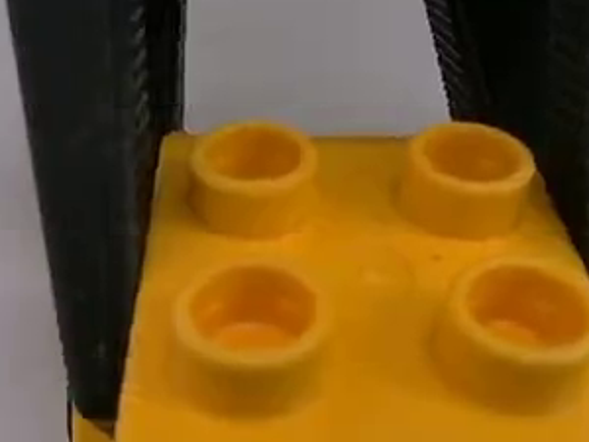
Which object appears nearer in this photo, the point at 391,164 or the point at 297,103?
the point at 391,164

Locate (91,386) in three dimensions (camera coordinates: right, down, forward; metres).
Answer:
(-0.018, 0.014, 0.066)

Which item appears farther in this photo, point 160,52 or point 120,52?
point 160,52

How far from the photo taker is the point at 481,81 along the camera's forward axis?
95 millimetres

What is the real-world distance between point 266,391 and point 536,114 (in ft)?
0.157

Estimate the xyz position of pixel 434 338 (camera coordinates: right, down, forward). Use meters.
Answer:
(0.010, 0.009, 0.055)

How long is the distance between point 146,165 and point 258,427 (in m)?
0.027

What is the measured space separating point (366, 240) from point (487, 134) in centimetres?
1.4

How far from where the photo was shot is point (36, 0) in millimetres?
58

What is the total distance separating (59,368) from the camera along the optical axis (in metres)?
0.126

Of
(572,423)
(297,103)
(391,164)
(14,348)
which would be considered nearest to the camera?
(572,423)

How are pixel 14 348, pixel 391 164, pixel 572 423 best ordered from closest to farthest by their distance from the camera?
pixel 572 423
pixel 391 164
pixel 14 348

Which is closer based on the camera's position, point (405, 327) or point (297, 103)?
point (405, 327)

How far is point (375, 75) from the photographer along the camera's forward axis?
19.5 cm

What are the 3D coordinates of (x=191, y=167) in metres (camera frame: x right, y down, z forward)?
(-0.009, -0.004, 0.065)

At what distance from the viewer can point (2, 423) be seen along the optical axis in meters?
0.117

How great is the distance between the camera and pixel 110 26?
0.058 metres

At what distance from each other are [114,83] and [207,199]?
0.038ft

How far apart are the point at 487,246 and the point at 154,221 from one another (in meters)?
0.028

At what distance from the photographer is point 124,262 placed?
6.1cm

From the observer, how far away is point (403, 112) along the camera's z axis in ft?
0.605

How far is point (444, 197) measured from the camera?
0.208 feet

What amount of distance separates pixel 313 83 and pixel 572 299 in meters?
0.145
